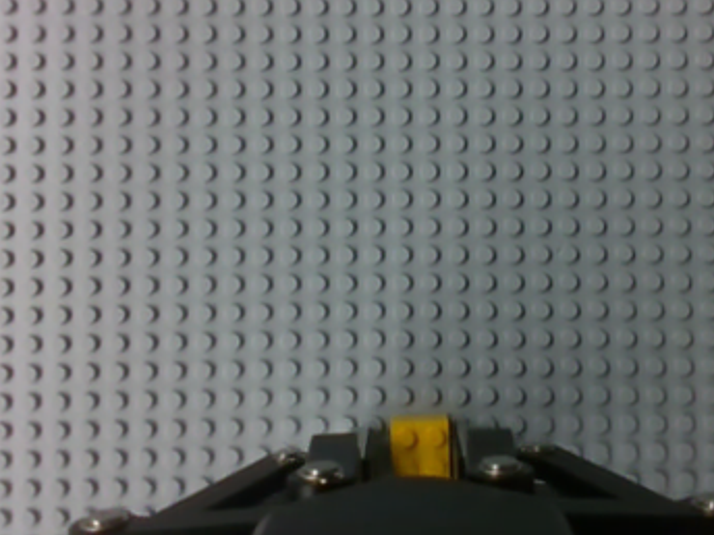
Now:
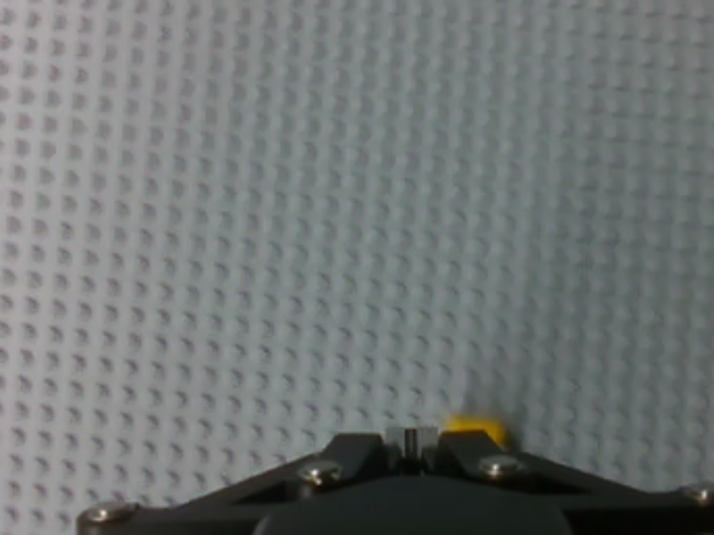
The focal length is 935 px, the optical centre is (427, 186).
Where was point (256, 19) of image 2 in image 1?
[142, 7]
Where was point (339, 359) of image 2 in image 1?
[272, 364]
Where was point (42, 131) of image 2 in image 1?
out of view
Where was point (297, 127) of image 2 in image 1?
[200, 119]
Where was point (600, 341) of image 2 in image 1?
[550, 313]
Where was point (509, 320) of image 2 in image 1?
[451, 302]
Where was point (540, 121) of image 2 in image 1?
[461, 85]
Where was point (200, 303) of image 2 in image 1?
[115, 321]
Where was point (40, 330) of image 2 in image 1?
out of view
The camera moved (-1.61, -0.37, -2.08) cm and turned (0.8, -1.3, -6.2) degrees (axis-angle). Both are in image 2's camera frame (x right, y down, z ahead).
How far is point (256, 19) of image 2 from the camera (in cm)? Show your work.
In image 1: (142, 7)
Lens distortion: small
Corrected for the turn = (142, 7) rotated by (-0.8, 1.3, 6.2) degrees = (186, -7)
Parallax in x = 186 − 256 = -70 px
Pixels from centre = 186 − 427 = -241 px
Depth = (focal length × move right − pixels from centre × move ahead) ÷ parallax = (935 × (-1.61) − (-241) × (-2.08)) ÷ (-70) = (-1505.35 − 501.28) ÷ (-70) = -2006.63 ÷ (-70) = 28.7 cm
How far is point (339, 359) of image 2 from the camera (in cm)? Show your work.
In image 1: (272, 364)
Lens distortion: small
Corrected for the turn = (272, 364) rotated by (-0.8, 1.3, 6.2) degrees = (274, 360)
Parallax in x = 274 − 339 = -65 px
Pixels from centre = 274 − 427 = -153 px
Depth = (focal length × move right − pixels from centre × move ahead) ÷ parallax = (935 × (-1.61) − (-153) × (-2.08)) ÷ (-65) = (-1505.35 − 318.24) ÷ (-65) = -1823.59 ÷ (-65) = 28.1 cm
